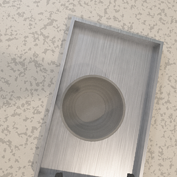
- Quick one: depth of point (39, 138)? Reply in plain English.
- From the viewpoint of this photo, point (39, 138) is 24.6 centimeters away.
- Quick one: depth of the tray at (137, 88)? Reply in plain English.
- From the viewpoint of this photo, the tray at (137, 88) is 26.9 centimeters away.
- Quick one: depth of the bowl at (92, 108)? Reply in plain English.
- From the viewpoint of this photo, the bowl at (92, 108) is 25.3 centimeters away.
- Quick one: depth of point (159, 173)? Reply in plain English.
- From the viewpoint of this photo, point (159, 173) is 26.2 centimeters away.
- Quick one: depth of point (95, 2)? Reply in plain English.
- From the viewpoint of this photo, point (95, 2) is 27.9 centimeters away.
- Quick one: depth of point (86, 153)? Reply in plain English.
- From the viewpoint of this photo, point (86, 153) is 24.9 centimeters away.
